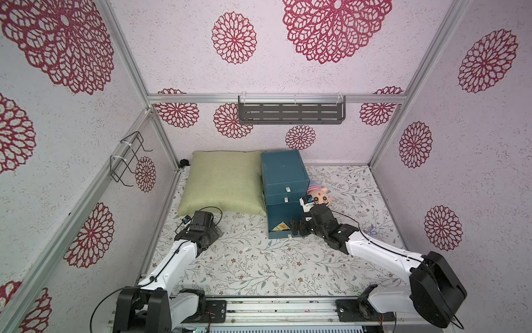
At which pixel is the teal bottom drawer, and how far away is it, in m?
(286, 212), 0.953 m
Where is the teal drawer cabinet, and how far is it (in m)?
(285, 176), 0.894 m
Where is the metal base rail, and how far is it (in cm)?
(364, 312), 66.4 cm
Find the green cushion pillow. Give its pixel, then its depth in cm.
(235, 184), 98.8 cm
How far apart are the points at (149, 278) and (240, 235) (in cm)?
52.7
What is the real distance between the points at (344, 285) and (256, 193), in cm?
53.2
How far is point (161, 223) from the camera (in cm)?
101.5
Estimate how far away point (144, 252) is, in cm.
95.6
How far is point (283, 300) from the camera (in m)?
0.789
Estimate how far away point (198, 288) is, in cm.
80.9
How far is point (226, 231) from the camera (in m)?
0.965
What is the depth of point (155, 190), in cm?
105.9
